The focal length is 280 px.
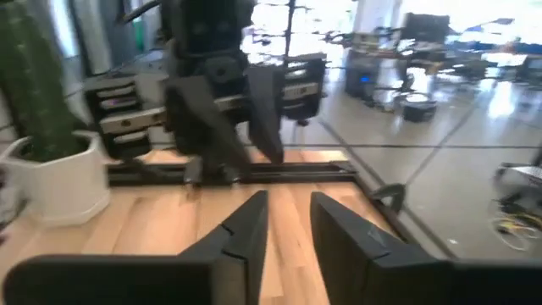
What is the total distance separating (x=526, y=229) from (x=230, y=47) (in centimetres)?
266.4

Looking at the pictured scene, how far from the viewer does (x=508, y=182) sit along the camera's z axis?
253.9 cm

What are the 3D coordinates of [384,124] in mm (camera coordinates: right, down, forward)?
(1635, -413, 3885)

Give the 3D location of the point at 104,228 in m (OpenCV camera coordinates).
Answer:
(-0.301, 0.136, 0.500)

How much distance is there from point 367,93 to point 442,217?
3353mm

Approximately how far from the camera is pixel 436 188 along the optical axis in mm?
2424

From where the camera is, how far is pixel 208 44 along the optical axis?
0.719ft

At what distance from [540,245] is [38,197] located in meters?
2.67

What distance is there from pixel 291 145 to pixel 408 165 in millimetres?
1223

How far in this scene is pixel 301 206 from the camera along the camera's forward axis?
610 millimetres

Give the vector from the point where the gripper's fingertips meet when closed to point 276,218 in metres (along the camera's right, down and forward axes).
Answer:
(0.005, 0.114, 0.458)

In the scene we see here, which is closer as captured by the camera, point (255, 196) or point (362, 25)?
point (255, 196)

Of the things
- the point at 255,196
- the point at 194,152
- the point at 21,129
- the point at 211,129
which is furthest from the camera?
the point at 21,129

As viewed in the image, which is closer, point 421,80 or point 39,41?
point 39,41

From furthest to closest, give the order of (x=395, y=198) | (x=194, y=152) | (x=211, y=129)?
(x=395, y=198)
(x=194, y=152)
(x=211, y=129)

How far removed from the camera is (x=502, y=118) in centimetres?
451.4

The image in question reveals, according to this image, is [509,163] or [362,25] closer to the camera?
[509,163]

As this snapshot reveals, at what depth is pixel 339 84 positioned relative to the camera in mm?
5431

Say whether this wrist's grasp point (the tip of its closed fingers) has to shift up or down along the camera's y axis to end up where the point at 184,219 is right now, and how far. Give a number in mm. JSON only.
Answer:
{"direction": "down", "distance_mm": 111}

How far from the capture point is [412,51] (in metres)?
4.60

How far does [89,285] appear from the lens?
0.03 meters

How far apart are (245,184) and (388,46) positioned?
195.82 inches

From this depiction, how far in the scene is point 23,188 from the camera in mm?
459

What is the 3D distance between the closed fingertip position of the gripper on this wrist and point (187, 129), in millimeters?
115

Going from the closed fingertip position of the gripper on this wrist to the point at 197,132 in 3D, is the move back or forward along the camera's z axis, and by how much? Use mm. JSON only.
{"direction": "forward", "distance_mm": 86}

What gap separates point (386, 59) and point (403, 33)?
0.47 metres

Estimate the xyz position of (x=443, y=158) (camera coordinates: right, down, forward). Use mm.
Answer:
(1926, 43, 3008)
